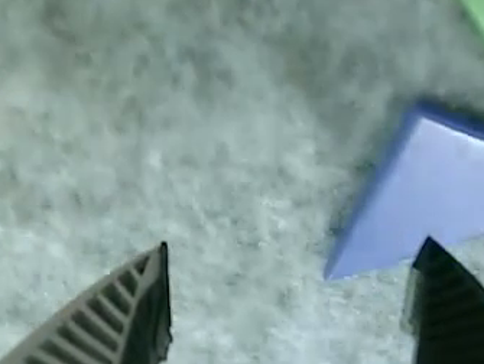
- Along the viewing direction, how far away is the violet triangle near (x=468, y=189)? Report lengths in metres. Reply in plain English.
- About 0.162 meters from the camera.
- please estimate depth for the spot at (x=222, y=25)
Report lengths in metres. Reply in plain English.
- 0.154 meters or so.
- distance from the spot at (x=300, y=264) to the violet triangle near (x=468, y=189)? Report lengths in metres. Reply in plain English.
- Somewhere around 0.048 meters.
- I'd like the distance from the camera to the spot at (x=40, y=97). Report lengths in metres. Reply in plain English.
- 0.168 meters or so.
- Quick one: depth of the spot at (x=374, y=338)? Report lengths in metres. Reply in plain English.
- About 0.186 meters from the camera.
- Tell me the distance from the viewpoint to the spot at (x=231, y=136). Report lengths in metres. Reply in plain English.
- Close to 0.166 meters.
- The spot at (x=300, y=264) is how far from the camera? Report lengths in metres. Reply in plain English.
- 0.179 meters from the camera.
